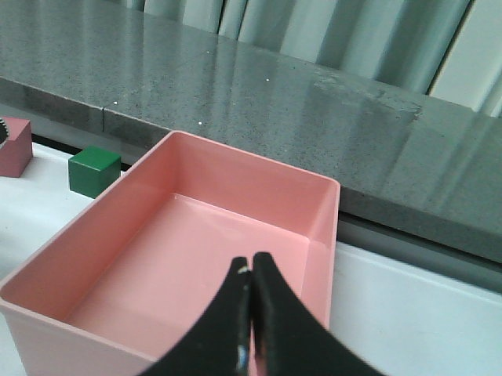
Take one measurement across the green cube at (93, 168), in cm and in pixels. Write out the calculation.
True size ≈ 6.5 cm
Endpoints: (85, 194), (100, 149)
Apparent size = √((100 − 85)² + (194 − 149)²) = 47 px
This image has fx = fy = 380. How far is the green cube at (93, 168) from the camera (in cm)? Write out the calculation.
Depth = focal length × true size ÷ apparent size = 380 × 6.5 ÷ 47 = 52.6 cm
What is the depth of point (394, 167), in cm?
59.8
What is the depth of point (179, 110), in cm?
60.0
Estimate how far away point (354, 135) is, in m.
0.671
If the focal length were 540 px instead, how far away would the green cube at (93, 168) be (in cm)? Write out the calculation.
Depth = focal length × true size ÷ apparent size = 540 × 6.5 ÷ 47 = 74.7 cm
